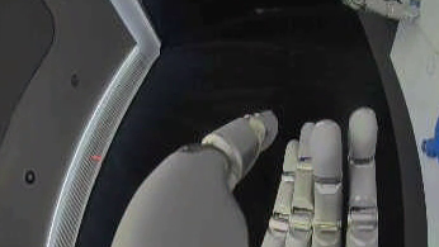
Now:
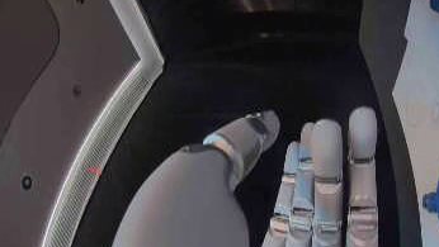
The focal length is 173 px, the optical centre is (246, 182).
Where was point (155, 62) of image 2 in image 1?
[152, 46]
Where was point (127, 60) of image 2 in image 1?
[124, 45]
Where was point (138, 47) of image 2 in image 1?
[134, 32]
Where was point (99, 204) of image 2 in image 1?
[103, 191]
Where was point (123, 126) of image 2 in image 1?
[123, 112]
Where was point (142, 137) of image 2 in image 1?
[143, 120]
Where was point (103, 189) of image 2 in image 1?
[106, 176]
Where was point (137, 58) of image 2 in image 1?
[134, 43]
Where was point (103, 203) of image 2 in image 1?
[107, 189]
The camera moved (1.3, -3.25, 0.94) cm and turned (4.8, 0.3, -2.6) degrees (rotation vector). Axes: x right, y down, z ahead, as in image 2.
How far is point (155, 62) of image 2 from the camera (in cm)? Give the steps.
In image 1: (152, 46)
Lens distortion: too large to triangulate
Depth by eye: about 115.2 cm
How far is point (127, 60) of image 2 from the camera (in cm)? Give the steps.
In image 1: (124, 45)
Lens distortion: too large to triangulate
Depth by eye: about 99.2 cm
